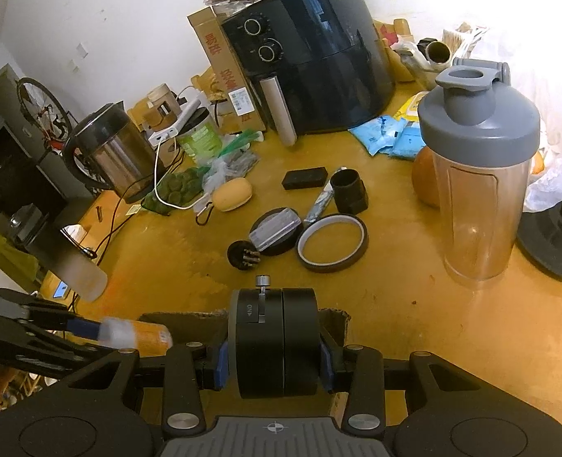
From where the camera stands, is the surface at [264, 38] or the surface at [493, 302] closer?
the surface at [493, 302]
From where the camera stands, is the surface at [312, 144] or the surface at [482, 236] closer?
the surface at [482, 236]
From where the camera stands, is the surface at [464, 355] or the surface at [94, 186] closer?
the surface at [464, 355]
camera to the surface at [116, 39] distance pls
approx. 1.127 metres
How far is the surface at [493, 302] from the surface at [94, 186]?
approx. 0.880 metres
